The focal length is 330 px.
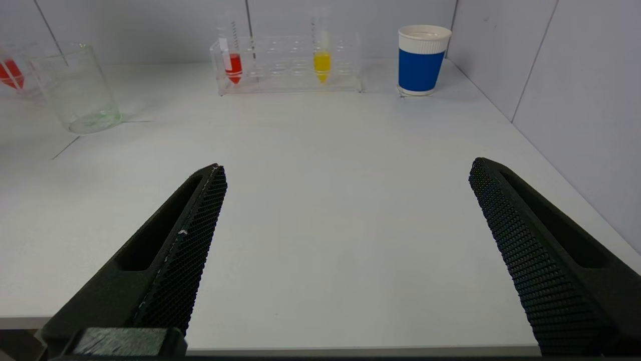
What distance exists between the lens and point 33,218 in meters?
0.317

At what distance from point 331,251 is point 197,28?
22.69 inches

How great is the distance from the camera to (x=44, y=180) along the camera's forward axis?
1.201ft

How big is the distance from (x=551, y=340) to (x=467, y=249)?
0.209m

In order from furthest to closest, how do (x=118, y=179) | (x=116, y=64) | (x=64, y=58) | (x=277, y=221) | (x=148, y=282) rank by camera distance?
(x=116, y=64), (x=64, y=58), (x=118, y=179), (x=277, y=221), (x=148, y=282)

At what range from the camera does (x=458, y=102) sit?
50.5cm

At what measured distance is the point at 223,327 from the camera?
0.226 m

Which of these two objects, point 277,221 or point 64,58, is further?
point 64,58

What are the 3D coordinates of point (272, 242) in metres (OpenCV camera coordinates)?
(-0.044, 0.051, 0.287)

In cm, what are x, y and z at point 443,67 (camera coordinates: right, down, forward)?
(23.2, -22.6, 62.7)

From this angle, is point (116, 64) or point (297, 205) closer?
point (297, 205)

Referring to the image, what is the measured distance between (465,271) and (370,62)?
0.505 metres

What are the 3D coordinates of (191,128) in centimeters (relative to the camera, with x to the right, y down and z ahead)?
(-18.4, -7.8, 45.5)

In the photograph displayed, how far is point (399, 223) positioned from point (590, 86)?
233 mm

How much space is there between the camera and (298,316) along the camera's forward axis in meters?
0.232

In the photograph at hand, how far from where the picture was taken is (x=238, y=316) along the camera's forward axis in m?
0.233

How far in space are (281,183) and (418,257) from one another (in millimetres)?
161

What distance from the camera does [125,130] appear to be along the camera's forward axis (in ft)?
1.497

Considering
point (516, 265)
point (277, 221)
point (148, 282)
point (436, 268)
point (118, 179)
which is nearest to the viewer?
point (148, 282)

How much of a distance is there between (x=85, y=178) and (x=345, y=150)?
0.302 meters

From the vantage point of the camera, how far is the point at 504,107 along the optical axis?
0.471 m

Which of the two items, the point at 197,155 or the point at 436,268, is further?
the point at 197,155

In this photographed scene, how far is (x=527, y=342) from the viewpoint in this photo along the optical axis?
8.35 inches
